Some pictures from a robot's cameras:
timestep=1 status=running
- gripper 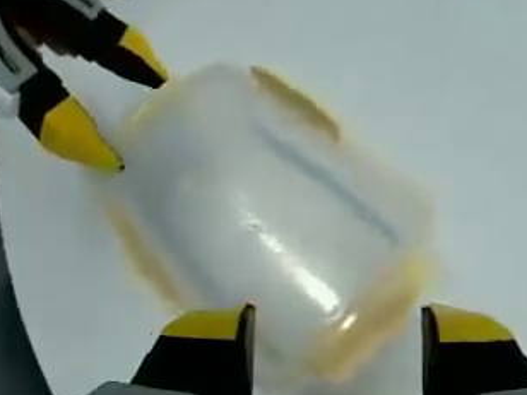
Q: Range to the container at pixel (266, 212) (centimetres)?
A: 23.5 cm
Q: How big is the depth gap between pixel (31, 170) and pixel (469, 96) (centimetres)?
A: 12.2 cm
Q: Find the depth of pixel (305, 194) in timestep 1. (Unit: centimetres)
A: 23.2 cm
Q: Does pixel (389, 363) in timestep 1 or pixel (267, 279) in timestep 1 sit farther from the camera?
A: Pixel (267, 279) in timestep 1
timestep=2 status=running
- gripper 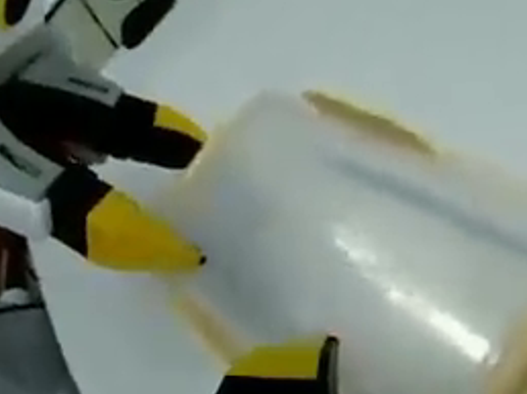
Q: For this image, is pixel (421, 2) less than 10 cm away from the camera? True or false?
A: False
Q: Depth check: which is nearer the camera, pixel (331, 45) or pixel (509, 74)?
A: Pixel (509, 74)
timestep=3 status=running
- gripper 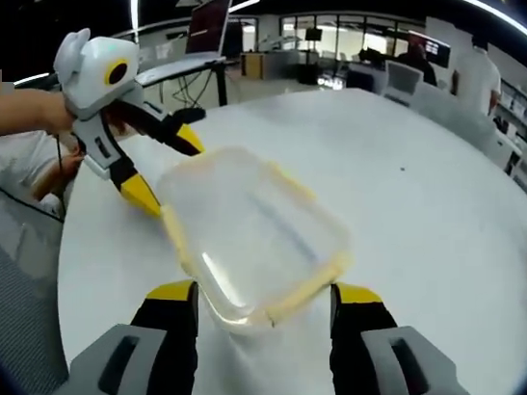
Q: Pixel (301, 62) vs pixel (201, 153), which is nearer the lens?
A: Pixel (201, 153)
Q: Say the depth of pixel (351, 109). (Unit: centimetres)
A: 56.2 cm
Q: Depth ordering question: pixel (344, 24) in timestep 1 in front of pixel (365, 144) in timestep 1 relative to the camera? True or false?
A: False
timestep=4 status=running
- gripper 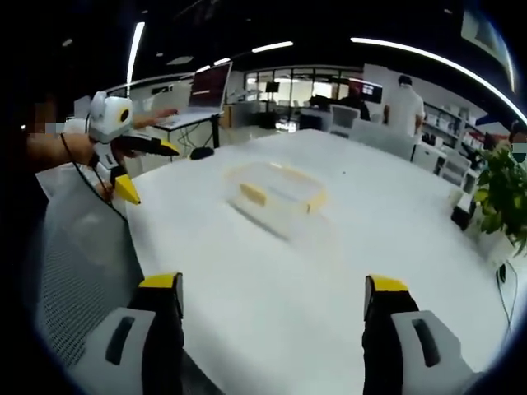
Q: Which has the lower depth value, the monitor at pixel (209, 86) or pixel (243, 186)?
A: Pixel (243, 186)
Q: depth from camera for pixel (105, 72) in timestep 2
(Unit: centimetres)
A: 60.0 cm
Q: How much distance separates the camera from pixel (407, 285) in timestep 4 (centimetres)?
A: 19.2 cm
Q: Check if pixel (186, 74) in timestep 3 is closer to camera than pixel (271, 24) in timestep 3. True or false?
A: True
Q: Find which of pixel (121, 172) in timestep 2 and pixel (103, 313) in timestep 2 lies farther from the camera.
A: Pixel (121, 172) in timestep 2
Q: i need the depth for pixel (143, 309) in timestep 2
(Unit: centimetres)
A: 31.0 cm
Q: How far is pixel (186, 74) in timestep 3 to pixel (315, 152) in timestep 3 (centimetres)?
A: 42.3 cm
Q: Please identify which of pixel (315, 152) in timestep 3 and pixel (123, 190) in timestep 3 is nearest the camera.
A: Pixel (123, 190) in timestep 3
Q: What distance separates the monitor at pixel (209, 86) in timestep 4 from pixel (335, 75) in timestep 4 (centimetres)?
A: 527.8 cm
